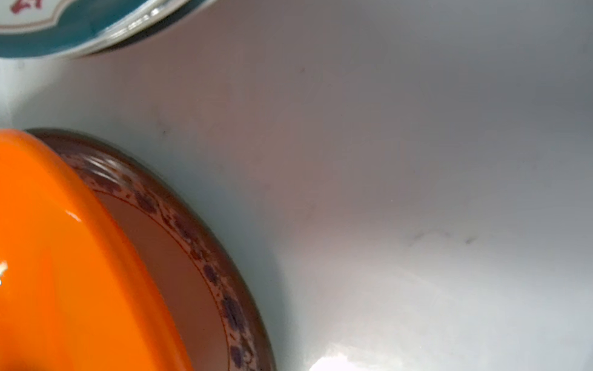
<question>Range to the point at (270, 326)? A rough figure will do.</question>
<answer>13 centimetres</answer>
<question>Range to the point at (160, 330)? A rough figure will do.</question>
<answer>7 centimetres</answer>
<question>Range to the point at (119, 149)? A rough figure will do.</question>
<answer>13 centimetres</answer>
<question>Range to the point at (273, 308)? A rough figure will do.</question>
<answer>13 centimetres</answer>
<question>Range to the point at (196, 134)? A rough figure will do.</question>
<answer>12 centimetres</answer>
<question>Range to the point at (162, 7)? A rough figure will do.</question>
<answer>9 centimetres</answer>
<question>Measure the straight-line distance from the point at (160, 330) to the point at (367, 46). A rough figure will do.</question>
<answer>8 centimetres</answer>
